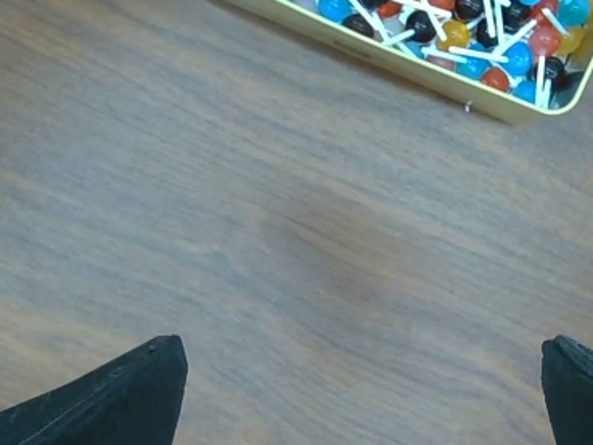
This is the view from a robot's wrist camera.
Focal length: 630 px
Would you say pixel (100, 357) or pixel (569, 53) is farther from the camera?
Answer: pixel (100, 357)
what is distance of pixel (458, 111) to the camera
In mm, please. Digits only.
Answer: 304
Depth estimate for pixel (484, 193), please. In mm, please. Digits only.
Answer: 305
How much farther than pixel (592, 50) is pixel (455, 440) from the camera? In mm, please. Digits only.
Answer: 65
Estimate the distance between the camera and pixel (87, 57). In mm, please. Digits only.
Answer: 318
